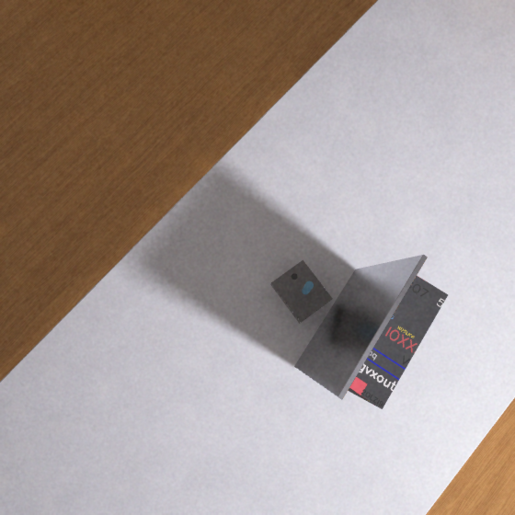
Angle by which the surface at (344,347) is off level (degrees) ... 79
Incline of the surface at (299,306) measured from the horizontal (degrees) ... 0
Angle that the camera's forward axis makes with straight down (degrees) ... 12
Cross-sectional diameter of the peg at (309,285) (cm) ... 1
